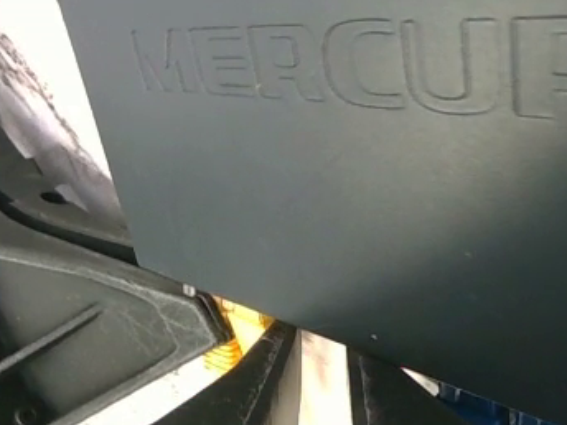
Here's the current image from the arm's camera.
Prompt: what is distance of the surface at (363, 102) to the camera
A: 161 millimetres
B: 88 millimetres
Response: B

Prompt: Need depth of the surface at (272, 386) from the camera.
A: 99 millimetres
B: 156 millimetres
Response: A

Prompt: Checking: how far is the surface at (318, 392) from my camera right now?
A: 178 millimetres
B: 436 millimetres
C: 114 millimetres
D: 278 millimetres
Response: A

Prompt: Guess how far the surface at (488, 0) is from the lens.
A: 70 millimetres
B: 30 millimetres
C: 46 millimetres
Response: A

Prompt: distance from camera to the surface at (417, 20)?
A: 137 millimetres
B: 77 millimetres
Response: B

